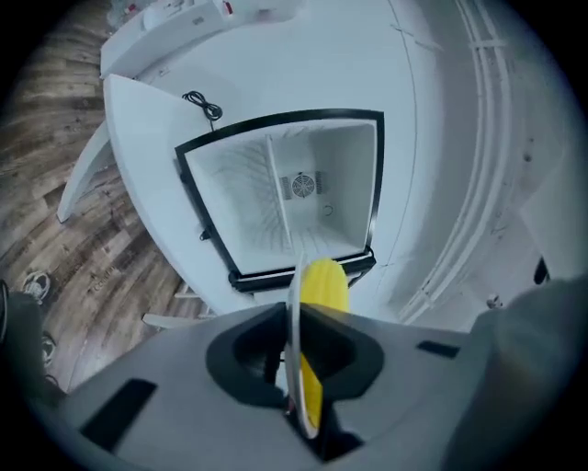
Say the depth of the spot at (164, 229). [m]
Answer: about 0.209 meters
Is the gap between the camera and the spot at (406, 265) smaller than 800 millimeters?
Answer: no
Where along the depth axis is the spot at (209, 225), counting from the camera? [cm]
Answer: about 32.4 centimeters
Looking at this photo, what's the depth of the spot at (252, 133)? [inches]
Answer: about 9.0 inches
